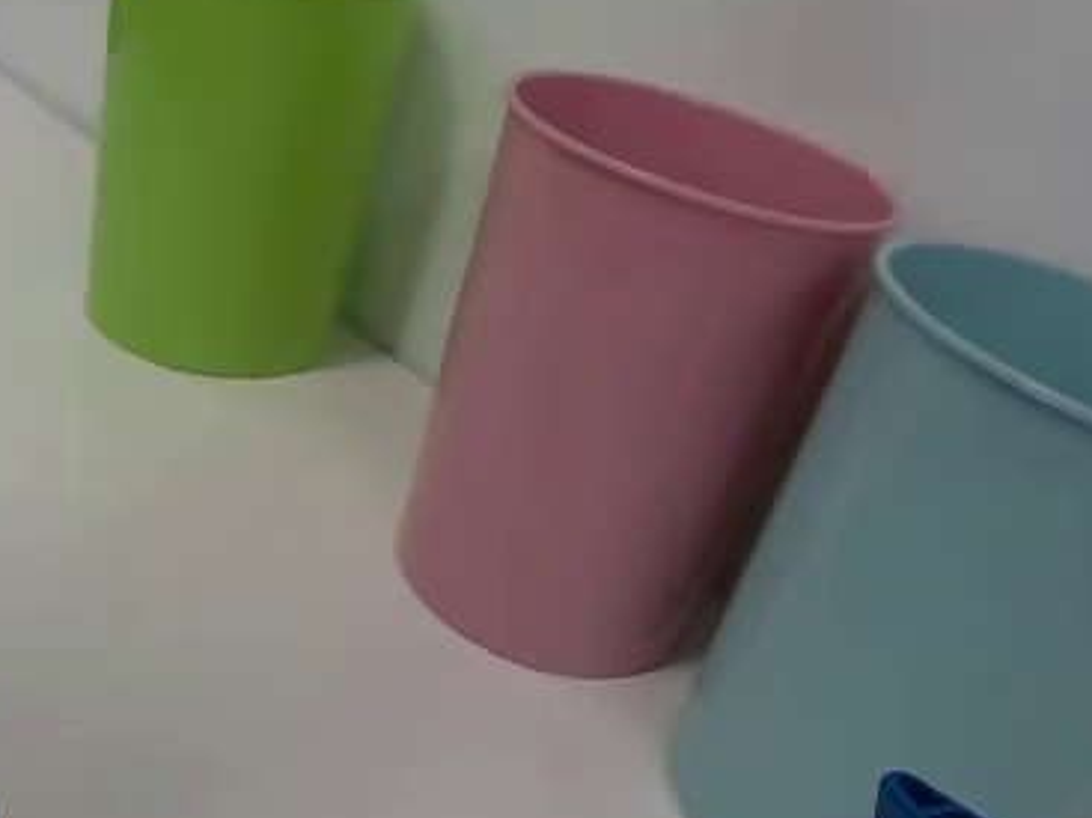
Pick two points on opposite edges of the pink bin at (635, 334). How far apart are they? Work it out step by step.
Physical span ≈ 26.3 cm
Edges: (503, 651), (719, 110)
Span in pixels = sqrt((719 - 503)^2 + (651 - 110)^2) = 583 px
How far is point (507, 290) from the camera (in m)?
0.46
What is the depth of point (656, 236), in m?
0.41
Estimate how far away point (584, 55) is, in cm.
59.2
